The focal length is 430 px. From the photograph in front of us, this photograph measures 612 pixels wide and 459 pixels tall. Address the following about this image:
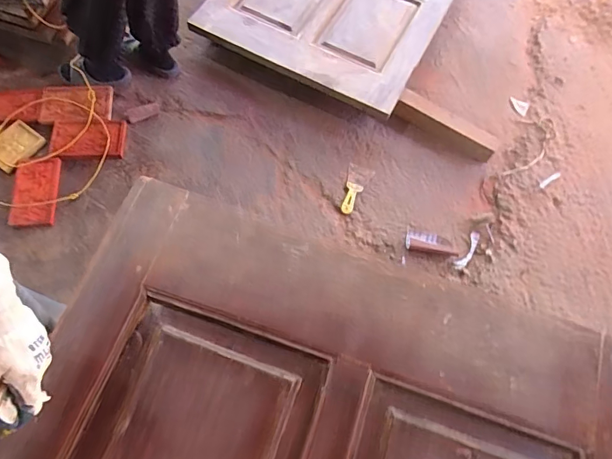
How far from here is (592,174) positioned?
1.60 meters

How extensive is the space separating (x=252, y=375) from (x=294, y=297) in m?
0.12

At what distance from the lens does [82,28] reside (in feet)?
4.26

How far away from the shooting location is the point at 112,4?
1.18 metres

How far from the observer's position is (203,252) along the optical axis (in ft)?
2.13

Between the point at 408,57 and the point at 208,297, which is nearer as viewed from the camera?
the point at 208,297

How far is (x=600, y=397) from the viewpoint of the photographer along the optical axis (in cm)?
60.8

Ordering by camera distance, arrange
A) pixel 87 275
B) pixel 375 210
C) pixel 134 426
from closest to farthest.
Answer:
pixel 134 426, pixel 87 275, pixel 375 210

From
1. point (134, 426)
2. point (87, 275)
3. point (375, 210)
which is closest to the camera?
point (134, 426)

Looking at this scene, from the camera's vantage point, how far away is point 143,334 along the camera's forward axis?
2.012 feet

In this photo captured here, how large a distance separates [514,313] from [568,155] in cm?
122.5

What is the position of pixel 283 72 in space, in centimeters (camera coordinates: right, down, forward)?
(-8.3, -56.7, 157.3)

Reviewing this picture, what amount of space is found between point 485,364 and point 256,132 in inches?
48.56

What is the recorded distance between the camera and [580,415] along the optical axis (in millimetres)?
600

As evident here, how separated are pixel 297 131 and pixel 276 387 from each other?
117.9cm

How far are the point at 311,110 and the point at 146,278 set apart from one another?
1.15 meters

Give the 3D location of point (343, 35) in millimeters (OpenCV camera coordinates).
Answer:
(140, -729, 1654)

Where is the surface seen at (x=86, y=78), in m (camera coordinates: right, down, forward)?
(-0.825, -0.567, 1.587)

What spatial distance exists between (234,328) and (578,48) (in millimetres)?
1936

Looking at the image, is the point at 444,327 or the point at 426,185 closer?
the point at 444,327

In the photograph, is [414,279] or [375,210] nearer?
[414,279]

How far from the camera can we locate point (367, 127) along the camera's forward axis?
1611mm

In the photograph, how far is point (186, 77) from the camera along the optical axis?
5.685 ft
